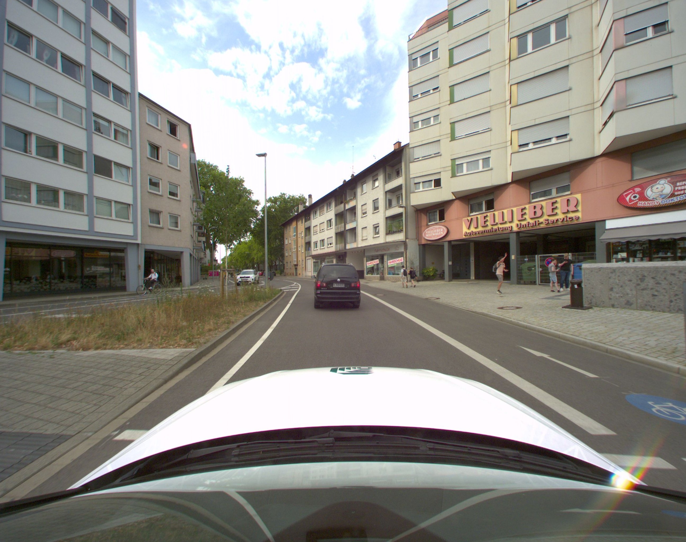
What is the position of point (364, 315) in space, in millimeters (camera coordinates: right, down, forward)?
(517, 1451, 8216)

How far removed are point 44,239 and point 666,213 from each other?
34.4 metres

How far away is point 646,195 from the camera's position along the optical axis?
11941 millimetres

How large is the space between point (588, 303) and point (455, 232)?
13.6 m

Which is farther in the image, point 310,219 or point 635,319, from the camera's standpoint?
point 310,219

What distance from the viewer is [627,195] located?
12.5 m

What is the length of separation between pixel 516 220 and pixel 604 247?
476 cm

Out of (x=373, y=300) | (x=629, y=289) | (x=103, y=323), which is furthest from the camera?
(x=373, y=300)

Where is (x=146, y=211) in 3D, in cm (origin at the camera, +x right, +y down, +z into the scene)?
(-1643, -464, 2097)

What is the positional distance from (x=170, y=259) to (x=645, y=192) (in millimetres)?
44288

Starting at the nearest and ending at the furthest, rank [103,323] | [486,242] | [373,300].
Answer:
[103,323], [373,300], [486,242]

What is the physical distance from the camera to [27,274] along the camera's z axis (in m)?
18.1

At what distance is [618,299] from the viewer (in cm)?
793

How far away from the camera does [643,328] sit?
584 cm

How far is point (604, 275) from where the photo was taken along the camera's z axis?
26.9ft

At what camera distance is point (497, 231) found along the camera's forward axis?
18326 millimetres

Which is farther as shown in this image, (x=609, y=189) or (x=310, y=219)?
(x=310, y=219)

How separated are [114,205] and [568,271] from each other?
29061mm

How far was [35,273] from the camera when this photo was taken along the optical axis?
60.1ft

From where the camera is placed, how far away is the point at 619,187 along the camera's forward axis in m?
12.9

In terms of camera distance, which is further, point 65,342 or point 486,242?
point 486,242

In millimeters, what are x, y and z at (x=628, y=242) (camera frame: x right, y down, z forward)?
(13876, -1339, 12701)

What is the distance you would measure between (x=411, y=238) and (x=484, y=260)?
7.11 meters
